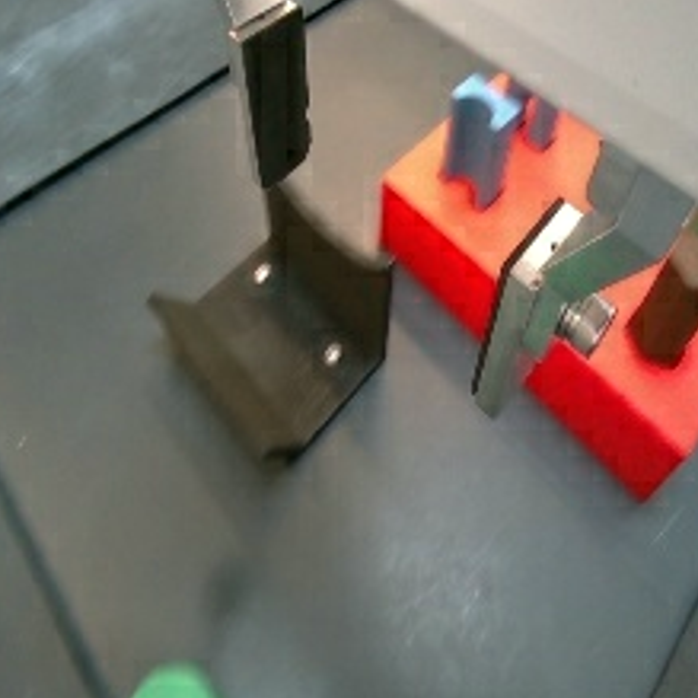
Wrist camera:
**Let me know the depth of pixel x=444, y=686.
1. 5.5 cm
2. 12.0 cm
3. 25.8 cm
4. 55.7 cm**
3

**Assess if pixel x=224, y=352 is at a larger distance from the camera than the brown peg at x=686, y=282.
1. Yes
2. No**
1

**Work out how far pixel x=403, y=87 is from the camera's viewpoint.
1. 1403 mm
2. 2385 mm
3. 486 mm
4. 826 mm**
3

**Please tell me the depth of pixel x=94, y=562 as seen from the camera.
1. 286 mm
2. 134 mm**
1

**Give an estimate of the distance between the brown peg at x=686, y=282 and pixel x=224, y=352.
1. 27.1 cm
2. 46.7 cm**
1

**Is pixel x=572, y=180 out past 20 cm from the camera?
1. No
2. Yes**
2

